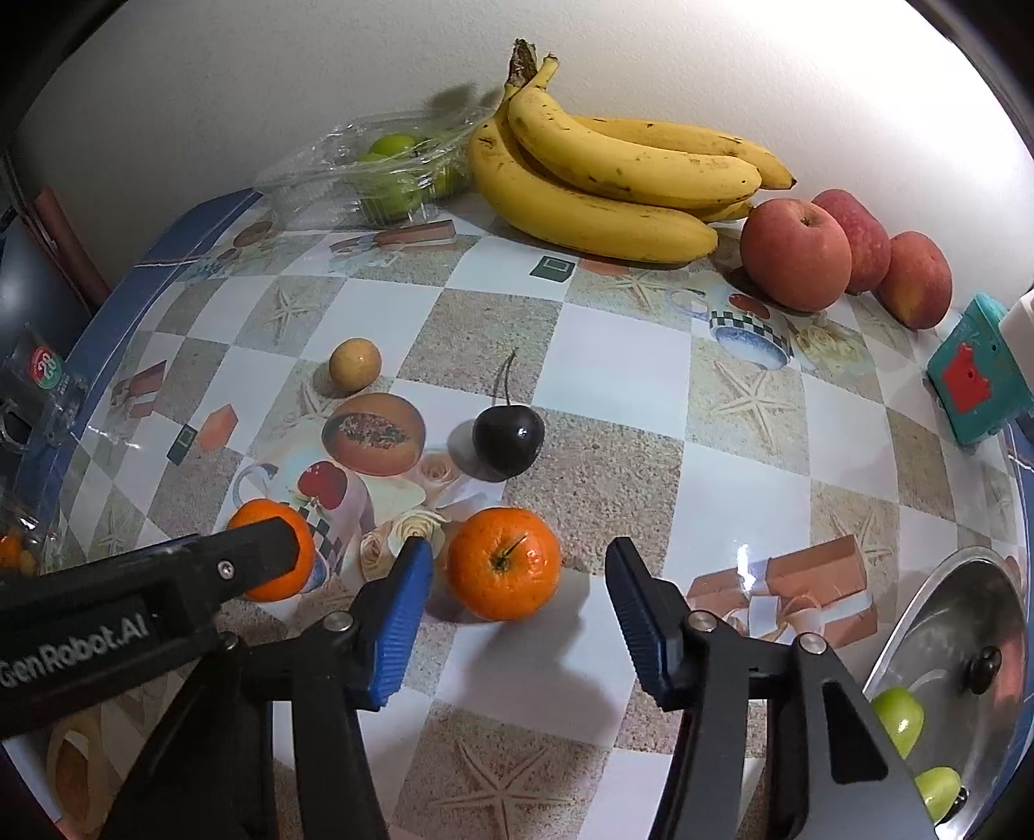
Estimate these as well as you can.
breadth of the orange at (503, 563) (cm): 4
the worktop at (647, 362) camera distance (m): 0.17
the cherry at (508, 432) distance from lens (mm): 143
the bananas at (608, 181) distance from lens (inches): 7
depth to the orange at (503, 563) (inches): 4
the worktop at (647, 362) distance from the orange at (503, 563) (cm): 11
